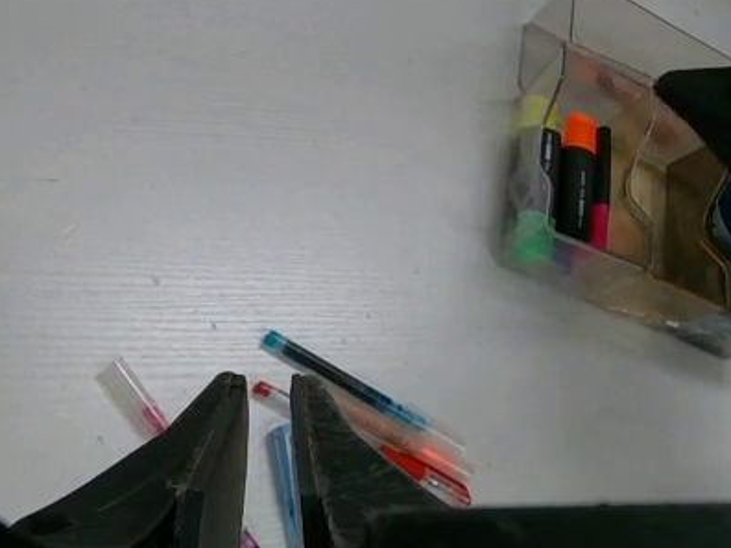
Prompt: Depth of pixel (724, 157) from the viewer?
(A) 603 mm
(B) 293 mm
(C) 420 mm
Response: C

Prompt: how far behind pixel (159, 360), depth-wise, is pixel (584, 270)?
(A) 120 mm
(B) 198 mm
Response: A

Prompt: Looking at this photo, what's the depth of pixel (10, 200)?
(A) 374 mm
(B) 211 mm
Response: A

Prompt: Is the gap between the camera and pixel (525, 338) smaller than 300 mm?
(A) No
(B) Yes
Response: A

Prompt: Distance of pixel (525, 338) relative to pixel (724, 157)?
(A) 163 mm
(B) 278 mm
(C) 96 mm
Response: A

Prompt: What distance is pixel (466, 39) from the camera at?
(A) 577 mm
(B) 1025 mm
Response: A

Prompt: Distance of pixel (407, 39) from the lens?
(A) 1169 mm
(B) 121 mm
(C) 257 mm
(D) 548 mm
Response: D

